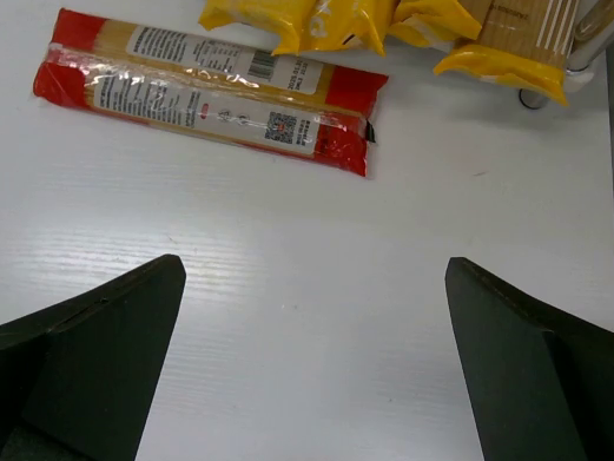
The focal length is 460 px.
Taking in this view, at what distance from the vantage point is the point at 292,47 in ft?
1.019

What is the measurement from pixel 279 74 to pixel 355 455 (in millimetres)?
303

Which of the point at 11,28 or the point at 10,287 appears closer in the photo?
the point at 10,287

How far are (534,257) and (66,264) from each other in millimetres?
382

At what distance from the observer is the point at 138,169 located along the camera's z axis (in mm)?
397

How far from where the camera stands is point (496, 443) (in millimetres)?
106

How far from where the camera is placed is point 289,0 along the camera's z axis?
0.298 meters

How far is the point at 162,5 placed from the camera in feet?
1.381

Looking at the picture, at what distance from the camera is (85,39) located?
391 mm

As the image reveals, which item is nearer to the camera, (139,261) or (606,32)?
(606,32)

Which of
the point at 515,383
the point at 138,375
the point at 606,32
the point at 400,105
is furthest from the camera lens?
the point at 400,105

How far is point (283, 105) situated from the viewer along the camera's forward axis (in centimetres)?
37.0

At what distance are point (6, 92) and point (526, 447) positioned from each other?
47.7cm

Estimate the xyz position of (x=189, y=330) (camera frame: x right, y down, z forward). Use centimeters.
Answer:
(-9.3, 7.9, 37.4)

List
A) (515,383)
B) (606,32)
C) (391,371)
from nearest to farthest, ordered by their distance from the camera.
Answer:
1. (515,383)
2. (606,32)
3. (391,371)

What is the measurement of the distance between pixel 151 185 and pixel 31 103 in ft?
0.446

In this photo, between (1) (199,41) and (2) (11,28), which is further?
(2) (11,28)

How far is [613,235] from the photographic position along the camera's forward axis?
1.202 feet

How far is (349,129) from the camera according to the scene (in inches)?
14.39

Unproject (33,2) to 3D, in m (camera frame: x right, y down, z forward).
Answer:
(-0.253, -0.211, 0.427)

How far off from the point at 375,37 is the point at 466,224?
17.0cm

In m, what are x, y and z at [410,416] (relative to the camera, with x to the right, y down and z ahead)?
(0.079, 0.142, 0.355)

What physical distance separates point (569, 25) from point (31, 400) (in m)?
0.359
